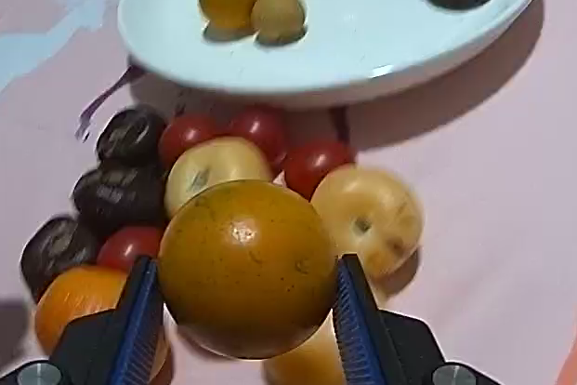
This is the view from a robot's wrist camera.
object width the orange fruit at (247,266) - 3.7 cm
sensor-to-white oval plate distance - 29.8 cm
range to the orange fruit at (247,266) - 10.8 cm
